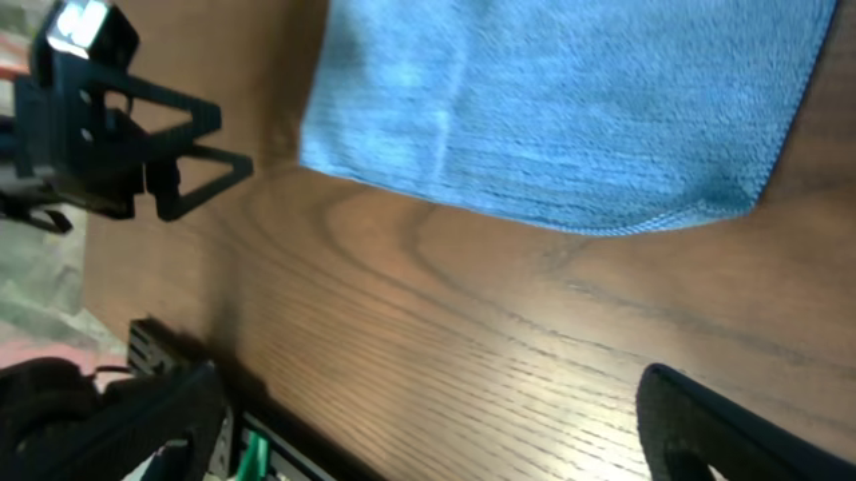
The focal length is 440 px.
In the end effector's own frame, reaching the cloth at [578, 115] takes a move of 70 mm right, 40 mm up and 133 mm forward.
